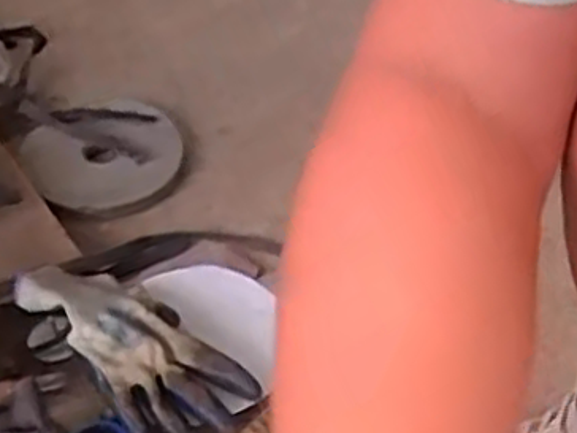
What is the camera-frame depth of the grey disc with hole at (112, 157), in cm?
93.9
